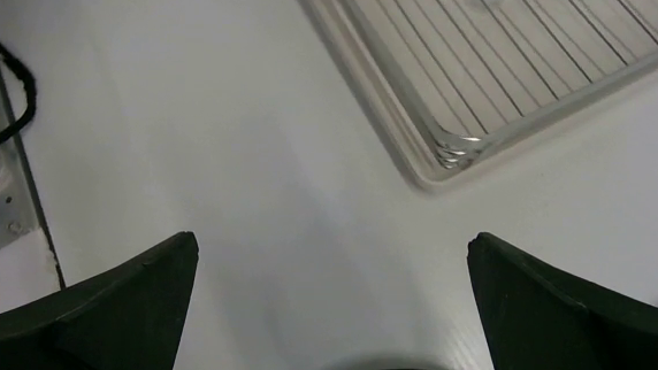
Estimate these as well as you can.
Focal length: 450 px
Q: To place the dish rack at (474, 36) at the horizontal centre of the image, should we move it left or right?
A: Left.
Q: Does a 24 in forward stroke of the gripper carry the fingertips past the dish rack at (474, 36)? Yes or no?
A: Yes.
